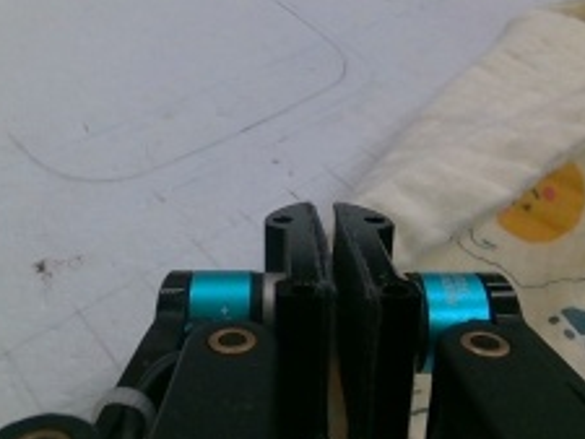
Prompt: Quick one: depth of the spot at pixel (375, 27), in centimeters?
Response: 27.9

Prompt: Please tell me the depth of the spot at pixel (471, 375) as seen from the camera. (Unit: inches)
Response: 2.6

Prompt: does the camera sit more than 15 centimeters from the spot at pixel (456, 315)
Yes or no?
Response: no

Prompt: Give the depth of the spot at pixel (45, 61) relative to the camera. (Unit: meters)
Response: 0.209

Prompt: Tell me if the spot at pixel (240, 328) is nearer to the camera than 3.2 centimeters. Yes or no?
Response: no

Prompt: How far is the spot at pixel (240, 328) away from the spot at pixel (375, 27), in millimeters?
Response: 237

